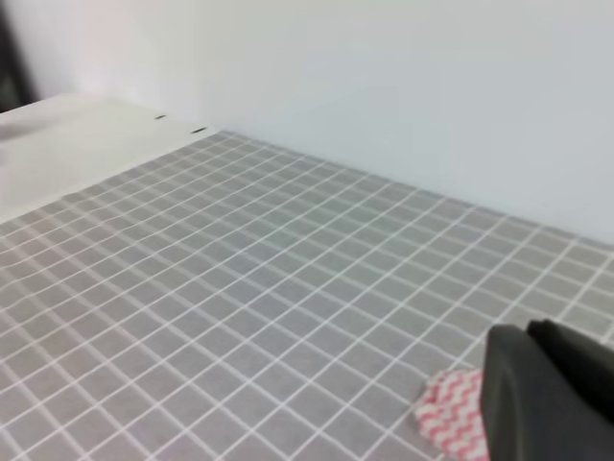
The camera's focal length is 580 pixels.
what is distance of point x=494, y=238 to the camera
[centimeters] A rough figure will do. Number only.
74
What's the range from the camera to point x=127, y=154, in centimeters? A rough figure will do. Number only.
106
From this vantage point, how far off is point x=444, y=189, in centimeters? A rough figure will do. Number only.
84
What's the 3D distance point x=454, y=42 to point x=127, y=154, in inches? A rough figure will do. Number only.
24
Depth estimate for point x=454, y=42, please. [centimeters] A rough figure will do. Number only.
72
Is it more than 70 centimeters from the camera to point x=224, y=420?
no
